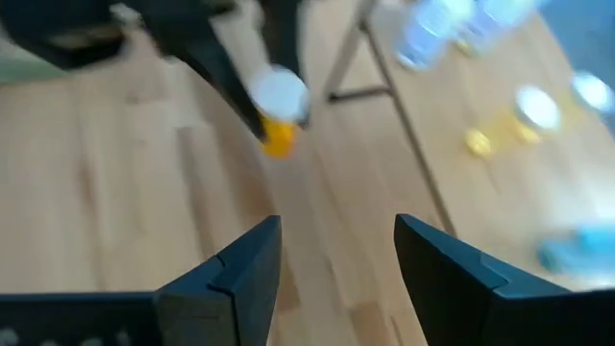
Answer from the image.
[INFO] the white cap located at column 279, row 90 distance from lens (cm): 15.0
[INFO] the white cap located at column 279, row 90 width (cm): 3.0
